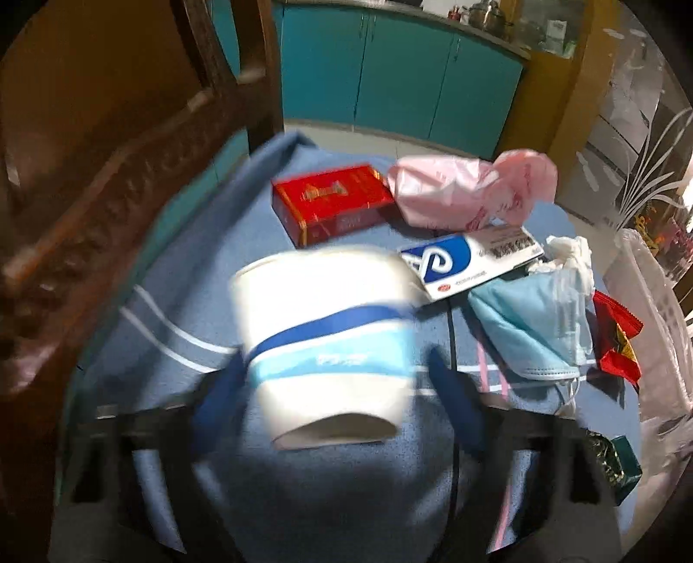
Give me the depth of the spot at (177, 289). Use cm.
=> Depth: 12.7 cm.
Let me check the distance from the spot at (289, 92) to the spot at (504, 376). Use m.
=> approx 1.514 m
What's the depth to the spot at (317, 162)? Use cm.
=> The depth is 24.5 cm.
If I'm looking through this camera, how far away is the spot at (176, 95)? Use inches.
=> Somewhere near 3.7 in.
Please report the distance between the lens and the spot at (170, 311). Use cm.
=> About 12.1 cm.
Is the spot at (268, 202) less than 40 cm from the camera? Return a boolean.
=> True
